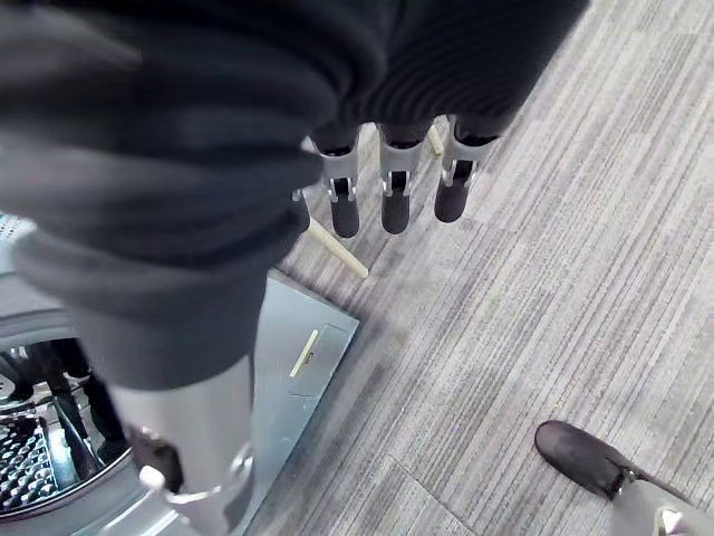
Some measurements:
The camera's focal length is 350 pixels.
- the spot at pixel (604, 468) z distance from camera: 464 millimeters
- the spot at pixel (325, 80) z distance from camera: 57 millimeters
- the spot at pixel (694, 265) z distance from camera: 530 millimeters
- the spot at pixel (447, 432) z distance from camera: 609 millimeters
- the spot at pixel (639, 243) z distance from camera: 577 millimeters
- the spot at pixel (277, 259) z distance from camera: 69 millimeters
